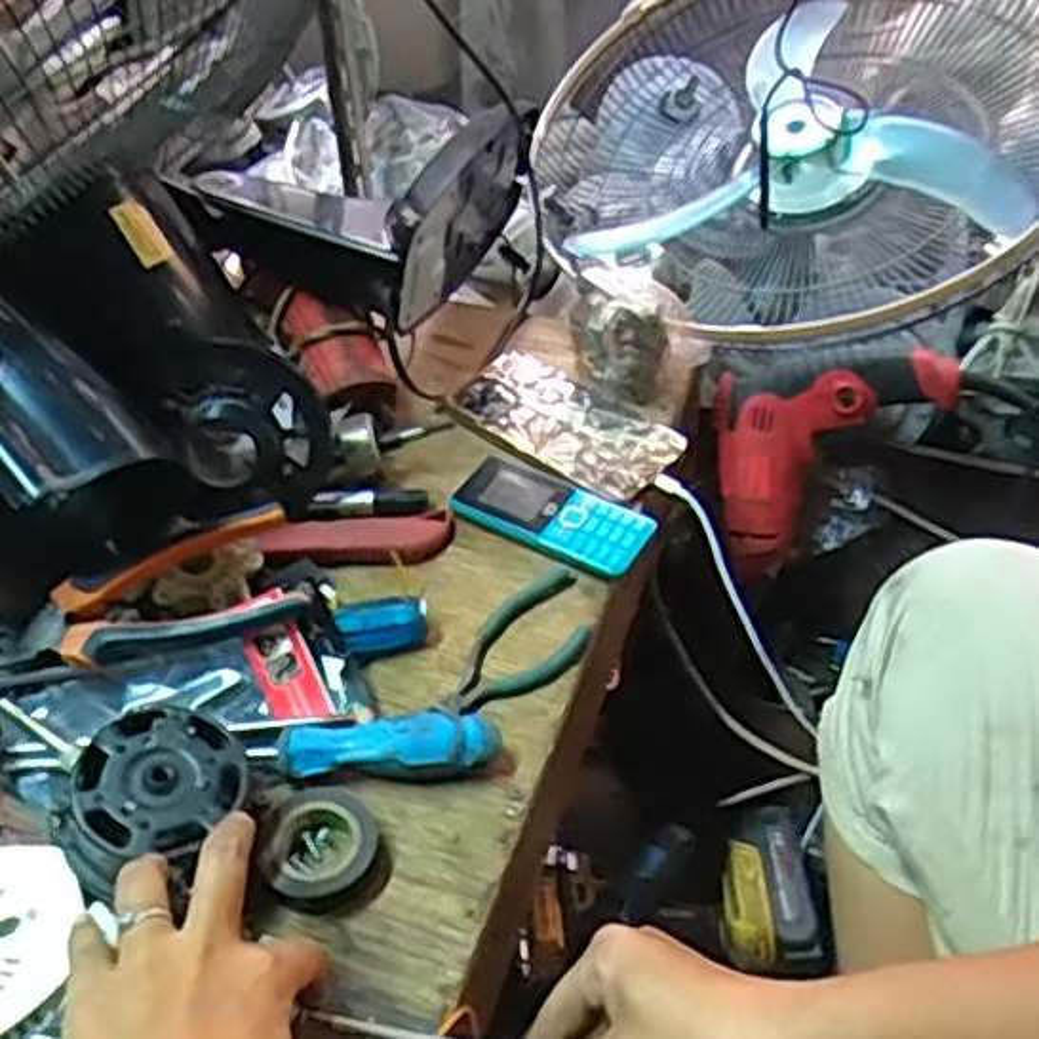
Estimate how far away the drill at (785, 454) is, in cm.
85.6
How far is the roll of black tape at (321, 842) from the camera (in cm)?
54.2
